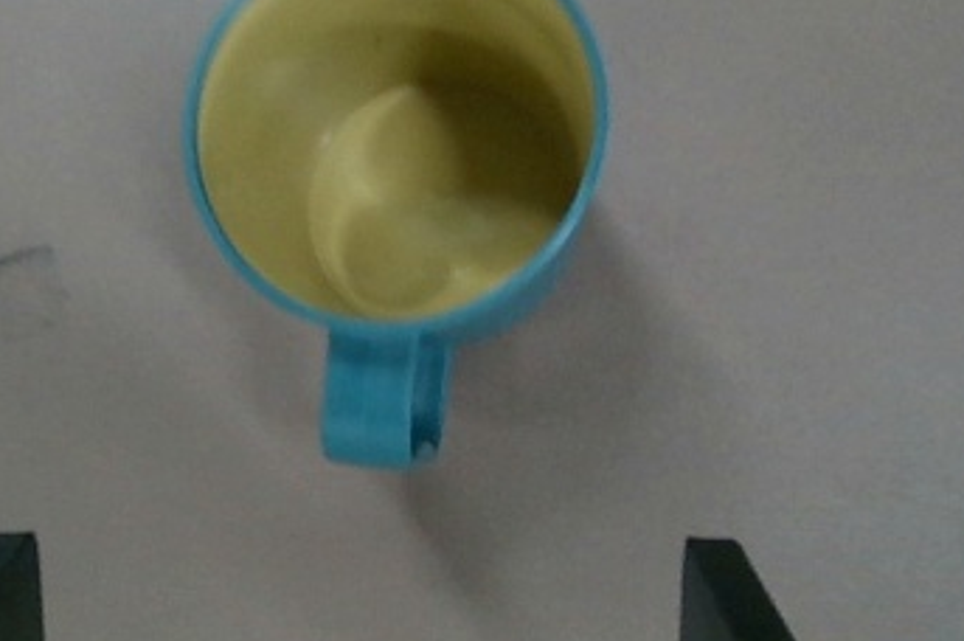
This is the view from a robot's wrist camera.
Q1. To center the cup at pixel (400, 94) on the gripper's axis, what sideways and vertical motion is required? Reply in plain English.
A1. To center the cup at pixel (400, 94) on the tool axis, the gripper moves 2 millimeters right and 76 millimeters up.

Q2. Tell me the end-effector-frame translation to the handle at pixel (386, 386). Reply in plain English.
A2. Measured from the fingertips in the gripper's frame, the handle at pixel (386, 386) lies 2 millimeters right, 20 millimeters up and 47 millimeters forward.

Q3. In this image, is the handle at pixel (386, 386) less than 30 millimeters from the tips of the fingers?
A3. no

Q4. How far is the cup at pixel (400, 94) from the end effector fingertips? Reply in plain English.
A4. The separation between the fingertips and the cup at pixel (400, 94) measures 167 millimeters.

